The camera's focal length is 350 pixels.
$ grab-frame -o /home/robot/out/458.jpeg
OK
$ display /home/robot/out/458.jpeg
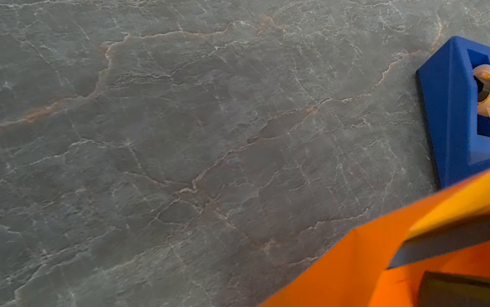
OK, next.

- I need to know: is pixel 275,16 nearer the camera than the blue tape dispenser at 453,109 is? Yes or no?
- No
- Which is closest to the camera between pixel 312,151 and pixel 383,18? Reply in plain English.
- In this photo, of pixel 312,151 and pixel 383,18, the one closer to the camera is pixel 312,151.
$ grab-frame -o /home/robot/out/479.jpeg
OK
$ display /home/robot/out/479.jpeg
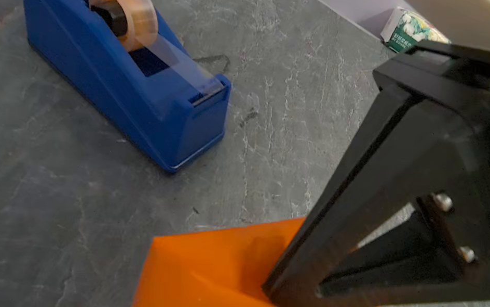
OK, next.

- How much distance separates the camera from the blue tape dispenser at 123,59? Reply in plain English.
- From the viewpoint of this photo, the blue tape dispenser at 123,59 is 26.4 centimetres away.
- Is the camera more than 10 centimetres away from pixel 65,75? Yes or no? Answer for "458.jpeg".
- Yes
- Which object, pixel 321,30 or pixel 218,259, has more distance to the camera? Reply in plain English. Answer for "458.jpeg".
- Of pixel 321,30 and pixel 218,259, the one with the larger depth is pixel 321,30.
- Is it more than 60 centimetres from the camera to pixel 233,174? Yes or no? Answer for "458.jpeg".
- No
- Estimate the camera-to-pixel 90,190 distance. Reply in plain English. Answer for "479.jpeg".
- Relative to the camera, pixel 90,190 sits at a depth of 27.3 centimetres.
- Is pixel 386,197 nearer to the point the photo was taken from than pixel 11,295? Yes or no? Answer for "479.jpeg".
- Yes
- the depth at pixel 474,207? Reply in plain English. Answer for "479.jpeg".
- Along the camera's viewing axis, pixel 474,207 is 8.5 centimetres out.
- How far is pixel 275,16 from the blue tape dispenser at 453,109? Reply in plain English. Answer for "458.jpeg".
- The blue tape dispenser at 453,109 lies at a distance from pixel 275,16 of about 19.9 centimetres.
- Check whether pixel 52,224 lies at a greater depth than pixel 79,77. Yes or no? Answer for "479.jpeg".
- No
